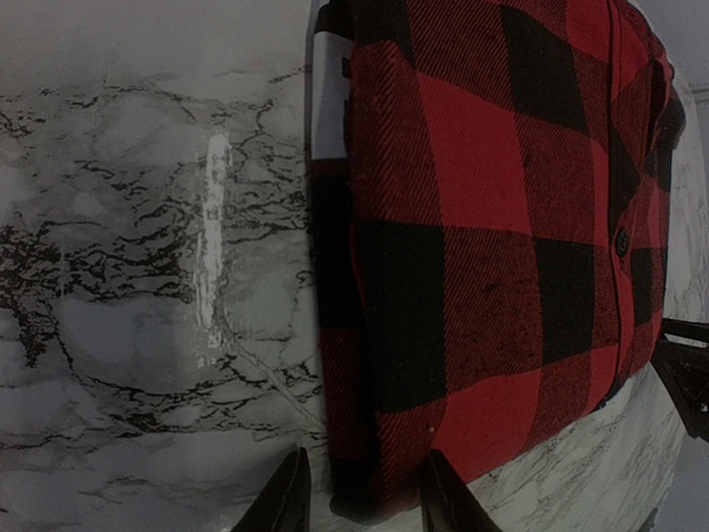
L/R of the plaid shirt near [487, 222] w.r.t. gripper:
Right.
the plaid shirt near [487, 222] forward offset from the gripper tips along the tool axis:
2.7 cm.
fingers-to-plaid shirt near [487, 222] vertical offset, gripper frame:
Up by 6.1 cm.
